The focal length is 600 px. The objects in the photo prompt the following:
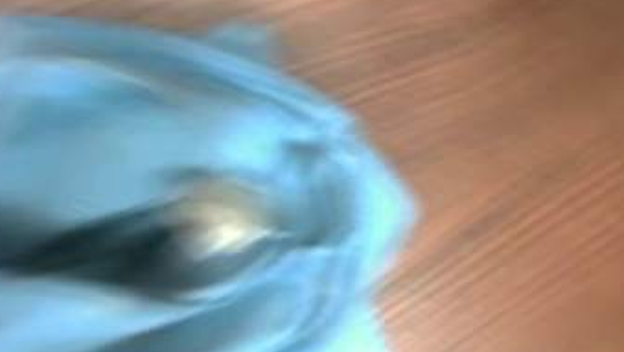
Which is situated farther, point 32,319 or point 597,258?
point 597,258

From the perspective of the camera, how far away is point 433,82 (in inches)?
10.43

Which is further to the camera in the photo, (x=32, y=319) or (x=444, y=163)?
(x=444, y=163)

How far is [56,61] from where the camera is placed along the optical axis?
0.227 meters

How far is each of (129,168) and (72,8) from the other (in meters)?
0.059

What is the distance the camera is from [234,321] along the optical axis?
0.252 metres

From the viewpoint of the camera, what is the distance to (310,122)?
24.8 cm

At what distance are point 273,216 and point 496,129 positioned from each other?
0.113 m

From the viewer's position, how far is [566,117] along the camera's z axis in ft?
0.939

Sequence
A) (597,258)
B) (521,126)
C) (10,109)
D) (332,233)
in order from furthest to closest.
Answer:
(597,258) → (521,126) → (332,233) → (10,109)

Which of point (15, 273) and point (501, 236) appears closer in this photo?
point (15, 273)

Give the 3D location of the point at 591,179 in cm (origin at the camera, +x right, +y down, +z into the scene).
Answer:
(14.7, 0.1, 29.8)

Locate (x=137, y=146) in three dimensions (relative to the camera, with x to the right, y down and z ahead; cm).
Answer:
(-6.5, -1.0, 23.8)

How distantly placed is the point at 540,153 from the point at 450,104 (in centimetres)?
5.7

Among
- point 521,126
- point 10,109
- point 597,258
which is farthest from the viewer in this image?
point 597,258

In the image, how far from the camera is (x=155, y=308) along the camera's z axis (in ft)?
0.792

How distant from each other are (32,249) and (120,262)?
31 mm

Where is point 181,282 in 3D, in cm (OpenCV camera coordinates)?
(-5.1, 4.3, 24.3)

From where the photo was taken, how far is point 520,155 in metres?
0.284

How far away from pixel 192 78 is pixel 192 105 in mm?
10

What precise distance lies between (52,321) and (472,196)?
0.187m

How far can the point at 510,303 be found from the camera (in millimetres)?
303

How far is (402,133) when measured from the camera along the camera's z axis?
0.875 ft
